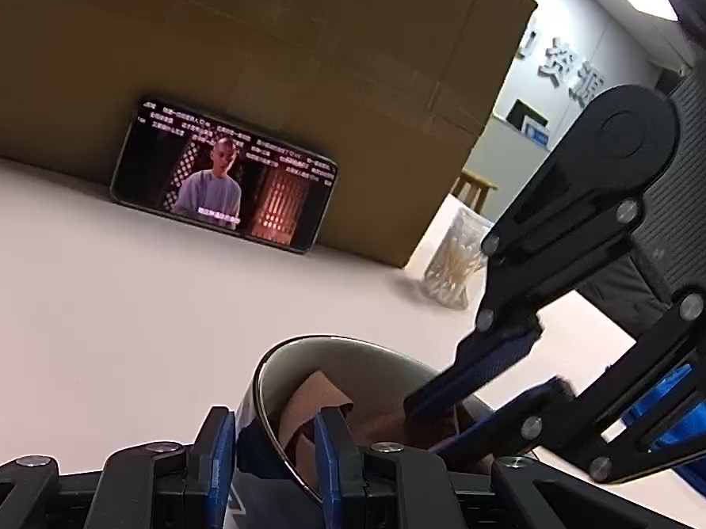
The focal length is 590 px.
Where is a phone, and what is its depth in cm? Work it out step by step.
Position in the image: (191, 165)
Opposite edges: (208, 227), (241, 126)
Size in pixels = √((241 - 208)² + (227 - 126)²) = 106 px
Physical size ≈ 8.3 cm
Depth = focal length · physical size / size in pixels = 590 · 8.3 / 106 = 46.2 cm
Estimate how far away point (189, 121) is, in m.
0.43
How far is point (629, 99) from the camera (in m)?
0.21
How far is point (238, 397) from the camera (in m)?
0.28
